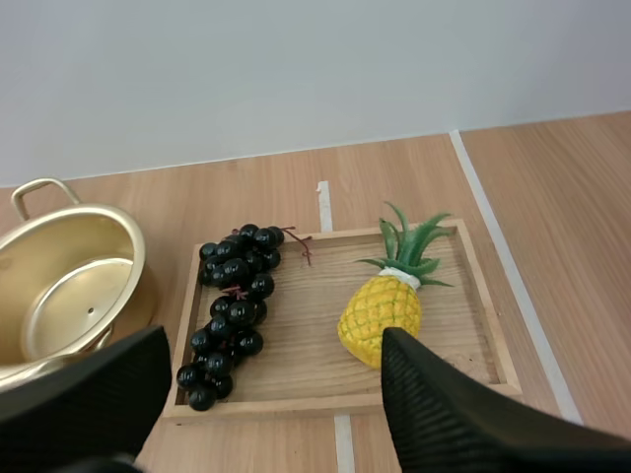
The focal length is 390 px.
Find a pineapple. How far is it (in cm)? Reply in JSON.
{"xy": [386, 303], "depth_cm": 27.0}
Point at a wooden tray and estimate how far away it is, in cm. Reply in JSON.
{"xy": [303, 374], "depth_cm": 30.7}
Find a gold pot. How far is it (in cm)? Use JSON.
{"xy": [77, 288], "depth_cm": 38.7}
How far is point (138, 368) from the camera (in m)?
0.097
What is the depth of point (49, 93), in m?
0.398
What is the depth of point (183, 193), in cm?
46.1
